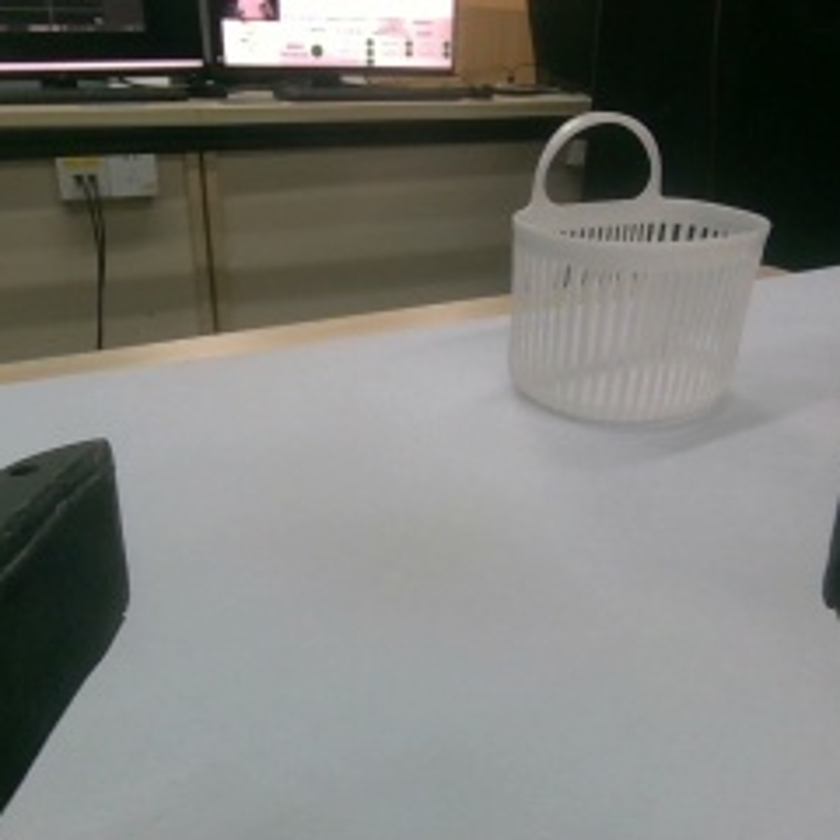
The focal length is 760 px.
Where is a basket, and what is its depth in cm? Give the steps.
Pixel: (631, 306)
Endpoints: (513, 244), (747, 303)
Span in pixels = sqrt((747 - 513)**2 + (303 - 244)**2) = 241 px
Actual span ~ 12.0 cm
Depth = focal length * actual span / span in pixels = 760 * 12.0 / 241 = 37.8 cm
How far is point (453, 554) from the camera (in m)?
0.29
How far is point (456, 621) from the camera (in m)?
0.26
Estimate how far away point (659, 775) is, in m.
0.20
